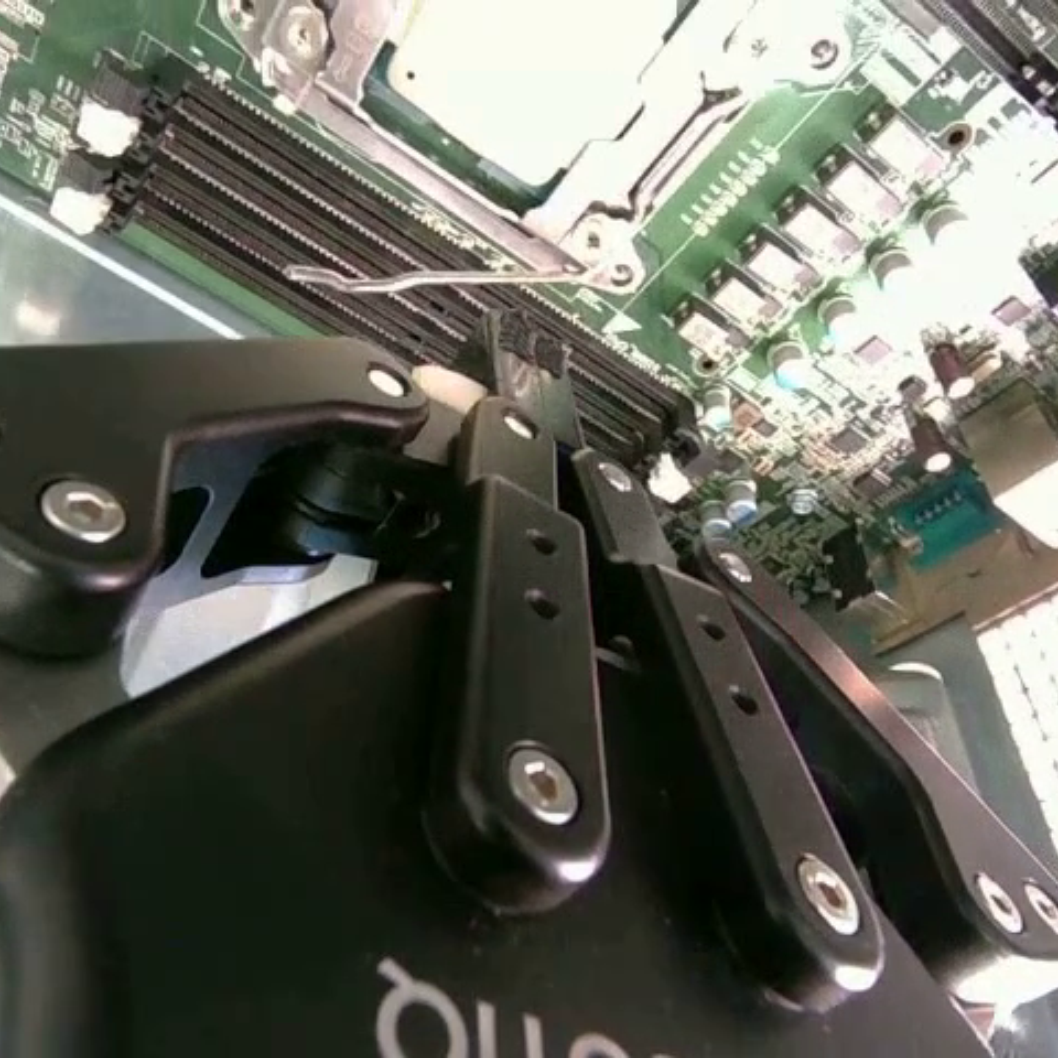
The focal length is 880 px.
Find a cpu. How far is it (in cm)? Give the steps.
Position in the image: (547, 67)
Opposite edges: (400, 94), (640, 94)
Size in the image = 640 - 400 = 240 px
Real size: about 4.6 cm
Depth = focal length * real size / size in the image = 880 * 4.6 / 240 = 16.9 cm
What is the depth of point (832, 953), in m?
0.069
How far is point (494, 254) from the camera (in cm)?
19.9
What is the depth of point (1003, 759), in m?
0.192
